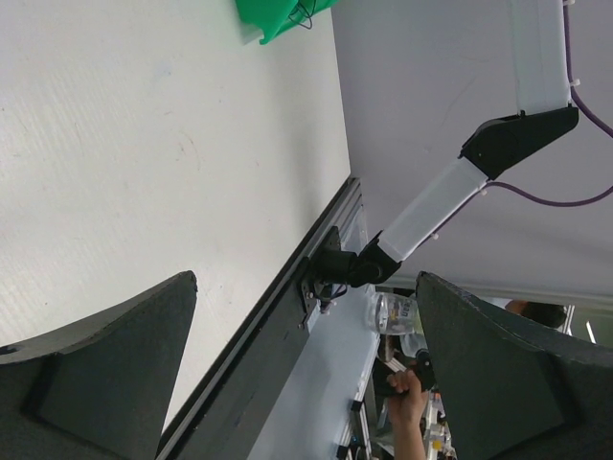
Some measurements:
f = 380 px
Q1. Does the point at (326,143) appear closer to the camera than the point at (219,172) in this picture?
A1. No.

Q2. Range to the point at (207,82) in m?
A2. 0.395

Q3. Depth to the point at (472,317), please. In m, please.
A3. 0.097

Q4. Estimate the real-world distance between the point at (102,241) and the point at (326,143). In m, please.
A4. 0.504

